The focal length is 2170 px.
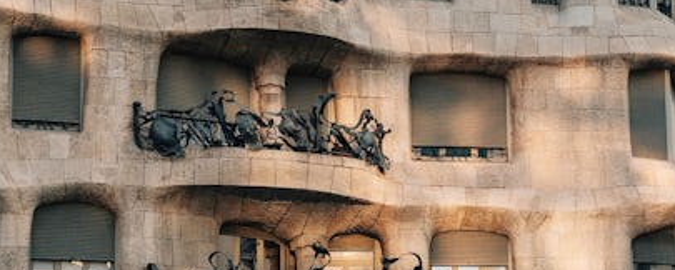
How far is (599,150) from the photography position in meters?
42.1

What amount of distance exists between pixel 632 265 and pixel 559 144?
276 centimetres

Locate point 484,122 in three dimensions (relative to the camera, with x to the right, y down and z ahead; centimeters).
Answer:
(286, -25, 4245)

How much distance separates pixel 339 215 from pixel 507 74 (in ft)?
15.5

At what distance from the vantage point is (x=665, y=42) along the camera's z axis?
42577mm

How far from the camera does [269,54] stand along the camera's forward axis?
40665mm

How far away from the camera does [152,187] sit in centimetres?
3914

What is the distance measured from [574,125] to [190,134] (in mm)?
7763

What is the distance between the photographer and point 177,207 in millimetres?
39533

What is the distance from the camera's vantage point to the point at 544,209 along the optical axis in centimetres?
4158

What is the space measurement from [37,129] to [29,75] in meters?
1.01

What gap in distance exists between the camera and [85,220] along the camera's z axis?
129 ft

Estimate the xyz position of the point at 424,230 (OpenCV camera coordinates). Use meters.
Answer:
(1.64, 1.81, 41.17)

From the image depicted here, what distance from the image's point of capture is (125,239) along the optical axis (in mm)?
39002

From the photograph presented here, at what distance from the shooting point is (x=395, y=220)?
41.0 m

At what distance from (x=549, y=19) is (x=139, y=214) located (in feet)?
30.5

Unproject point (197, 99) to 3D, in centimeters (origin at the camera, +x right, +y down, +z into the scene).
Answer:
(-258, -66, 4064)

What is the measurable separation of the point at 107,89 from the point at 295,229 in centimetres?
430
